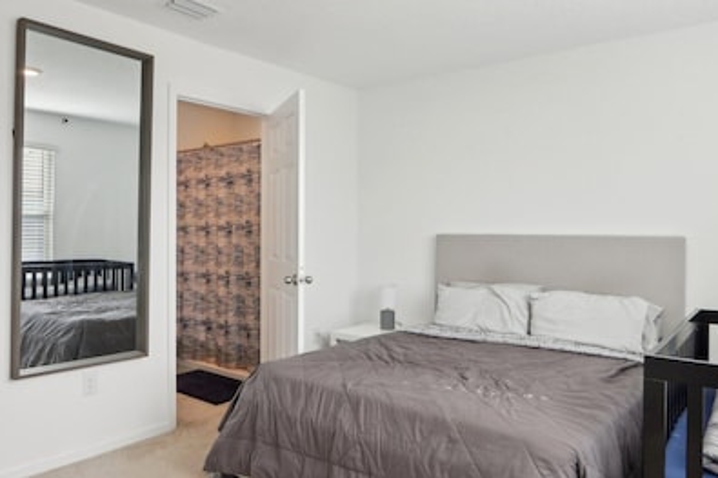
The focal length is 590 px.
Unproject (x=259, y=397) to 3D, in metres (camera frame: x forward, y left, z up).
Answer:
(2.68, 0.46, -0.72)

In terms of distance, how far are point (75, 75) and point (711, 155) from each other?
3607 mm

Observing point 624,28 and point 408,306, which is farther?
point 408,306

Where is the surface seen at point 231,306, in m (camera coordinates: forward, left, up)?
(5.10, 1.11, -0.58)

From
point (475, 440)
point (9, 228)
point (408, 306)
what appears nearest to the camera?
point (475, 440)

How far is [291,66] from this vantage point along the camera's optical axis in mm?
4323

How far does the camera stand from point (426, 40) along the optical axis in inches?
148

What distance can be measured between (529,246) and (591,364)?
1219 millimetres

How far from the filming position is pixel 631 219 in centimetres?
374

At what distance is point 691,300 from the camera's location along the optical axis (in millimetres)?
3513

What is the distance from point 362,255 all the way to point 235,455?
250 cm

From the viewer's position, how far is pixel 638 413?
7.97ft

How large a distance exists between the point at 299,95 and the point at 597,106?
1.92m

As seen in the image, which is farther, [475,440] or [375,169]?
[375,169]

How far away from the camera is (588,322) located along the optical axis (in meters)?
3.44

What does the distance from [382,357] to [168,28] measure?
2.30 metres

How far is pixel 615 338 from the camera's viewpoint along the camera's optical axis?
333 centimetres

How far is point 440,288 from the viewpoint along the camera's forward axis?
4148 mm

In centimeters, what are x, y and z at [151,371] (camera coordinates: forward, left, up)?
(352, 125, -80)

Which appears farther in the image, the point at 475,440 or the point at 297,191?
the point at 297,191

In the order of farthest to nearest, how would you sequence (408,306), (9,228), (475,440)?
(408,306) → (9,228) → (475,440)

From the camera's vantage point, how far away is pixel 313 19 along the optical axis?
336 cm

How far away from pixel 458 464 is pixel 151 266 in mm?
2210
